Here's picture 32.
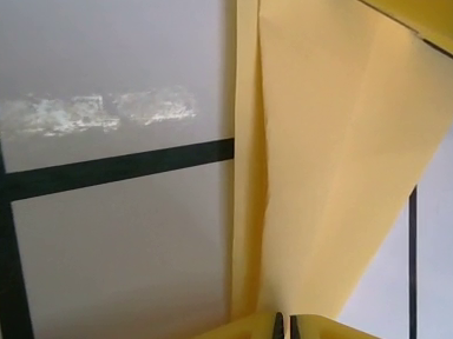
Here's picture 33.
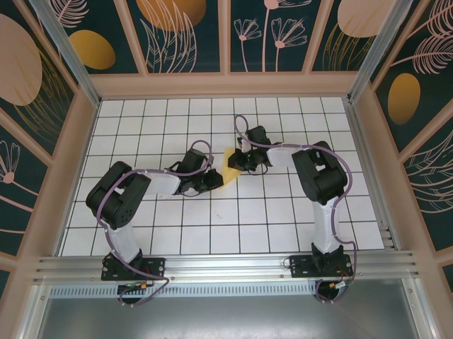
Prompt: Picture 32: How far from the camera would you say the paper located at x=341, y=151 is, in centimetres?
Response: 11 cm

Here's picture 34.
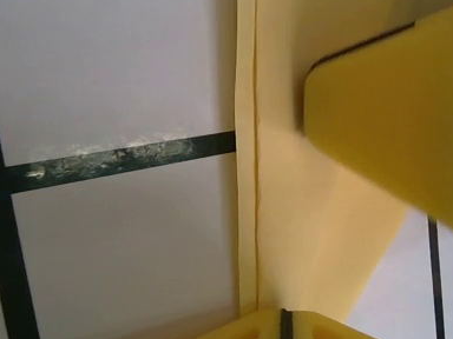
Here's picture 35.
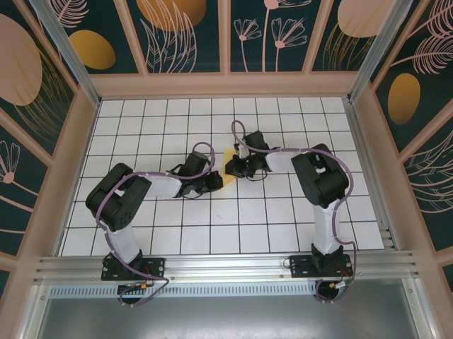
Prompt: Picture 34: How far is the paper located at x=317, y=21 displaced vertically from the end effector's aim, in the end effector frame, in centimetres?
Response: up: 6 cm

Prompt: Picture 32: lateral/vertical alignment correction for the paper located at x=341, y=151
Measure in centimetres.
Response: right: 1 cm, up: 3 cm

